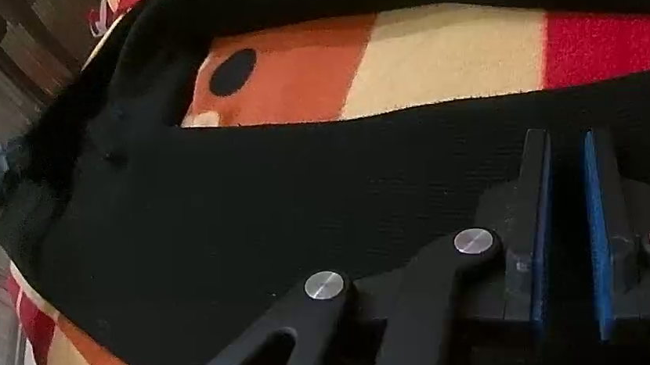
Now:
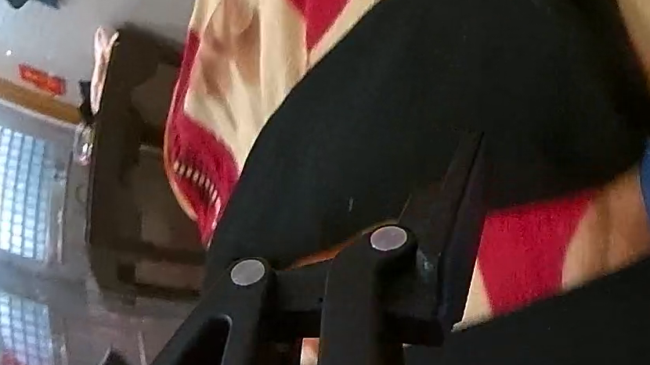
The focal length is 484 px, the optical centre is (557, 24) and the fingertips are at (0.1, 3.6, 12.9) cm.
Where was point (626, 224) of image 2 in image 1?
out of view
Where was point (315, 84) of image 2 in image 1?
out of view
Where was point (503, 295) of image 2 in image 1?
[566, 74]
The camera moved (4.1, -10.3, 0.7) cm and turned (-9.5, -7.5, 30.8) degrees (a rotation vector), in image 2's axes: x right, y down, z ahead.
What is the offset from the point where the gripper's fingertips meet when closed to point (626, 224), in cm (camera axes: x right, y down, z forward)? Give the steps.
In image 1: out of view, so can't triangulate
Depth ≈ 12.3 cm
Right of the camera ≈ 1.9 cm
Down from the camera ≈ 5.5 cm
From the fingertips = (right, down, depth) - fingertips = (1.9, 5.5, 12.3) - (0.1, 3.6, 12.9) = (1.8, 1.9, -0.6) cm
Between the fingers? maybe
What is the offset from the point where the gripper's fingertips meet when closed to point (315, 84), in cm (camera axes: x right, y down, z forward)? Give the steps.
In image 1: out of view, so can't triangulate
Depth ≈ 21.4 cm
Right of the camera ≈ -11.8 cm
Down from the camera ≈ 3.0 cm
From the fingertips = (right, down, depth) - fingertips = (-11.8, 3.0, 21.4) - (0.1, 3.6, 12.9) = (-11.9, -0.6, 8.5) cm
Between the fingers? no
